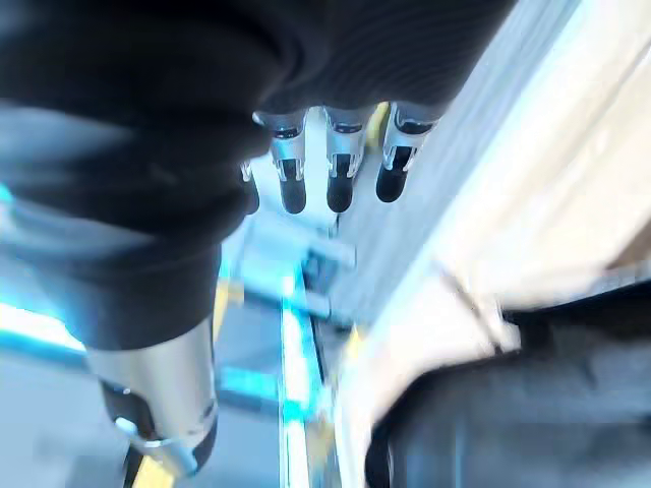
Input: If I'm looking through this camera, how far away is point 543,120? [mm]
Output: 253 mm from the camera.
Input: Let me check the distance from point 110,362 to point 498,308. [mm]
Output: Just about 292 mm.
Input: Identify whichever of point 179,369 and point 600,295 lies farther from the camera.
Output: It's point 600,295.
Input: what is distance of point 110,362 to the camera
[mm]
Output: It's about 63 mm away.
Input: How far into the scene is point 498,308, counting from the camera? [mm]
Output: The camera is 271 mm from point 498,308.
Input: Looking at this photo, what's the depth of point 393,99? [mm]
Output: The depth is 76 mm.
